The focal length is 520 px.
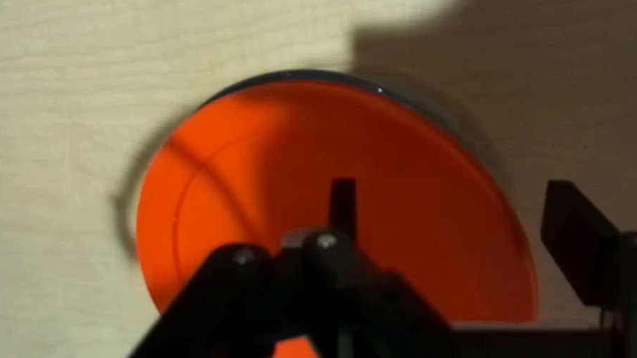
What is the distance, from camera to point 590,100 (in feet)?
0.679

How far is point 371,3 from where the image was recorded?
0.228m

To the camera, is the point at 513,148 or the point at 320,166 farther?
the point at 513,148

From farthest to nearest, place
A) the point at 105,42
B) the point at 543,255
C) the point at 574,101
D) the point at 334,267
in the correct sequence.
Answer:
the point at 105,42, the point at 543,255, the point at 574,101, the point at 334,267

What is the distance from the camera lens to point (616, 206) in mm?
218

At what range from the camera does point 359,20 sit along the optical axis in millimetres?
232

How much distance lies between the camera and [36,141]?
13.38 inches

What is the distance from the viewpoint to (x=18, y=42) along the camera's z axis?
12.44 inches

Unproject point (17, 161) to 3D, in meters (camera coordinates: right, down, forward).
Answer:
(-0.195, -0.012, 0.354)

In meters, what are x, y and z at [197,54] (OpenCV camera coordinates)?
(-0.062, -0.065, 0.271)

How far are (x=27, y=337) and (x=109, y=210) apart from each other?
158mm

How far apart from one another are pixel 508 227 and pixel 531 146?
0.249 feet

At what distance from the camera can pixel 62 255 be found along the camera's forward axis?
1.213 feet

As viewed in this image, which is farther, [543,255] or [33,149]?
[33,149]

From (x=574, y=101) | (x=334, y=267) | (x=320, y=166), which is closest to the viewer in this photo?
(x=334, y=267)

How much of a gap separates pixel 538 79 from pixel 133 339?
0.309 m

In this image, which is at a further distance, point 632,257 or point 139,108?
point 139,108

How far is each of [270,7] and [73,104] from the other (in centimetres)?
14.4

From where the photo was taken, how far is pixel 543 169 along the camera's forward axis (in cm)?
22.5

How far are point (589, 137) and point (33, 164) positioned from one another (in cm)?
32.7

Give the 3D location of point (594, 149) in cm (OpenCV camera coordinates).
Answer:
(11.7, -1.2, 21.3)

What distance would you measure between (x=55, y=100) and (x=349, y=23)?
19.3cm

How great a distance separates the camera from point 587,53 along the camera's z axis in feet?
0.660
